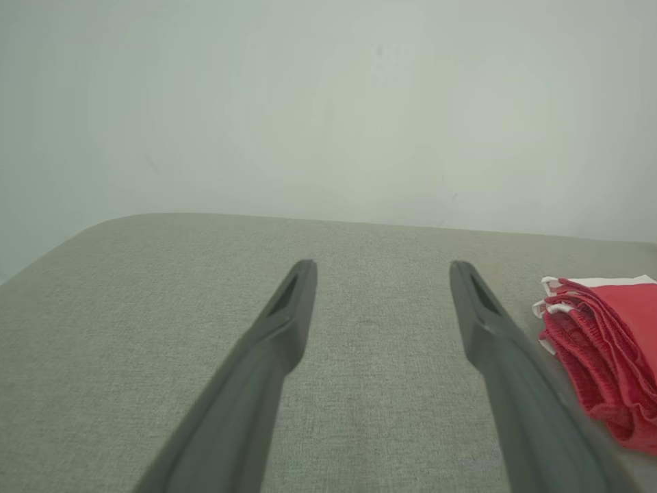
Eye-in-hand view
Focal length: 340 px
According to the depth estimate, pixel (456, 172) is 62.2 centimetres from the camera.
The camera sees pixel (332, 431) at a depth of 20.9 centimetres.
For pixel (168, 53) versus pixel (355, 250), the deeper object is pixel (168, 53).
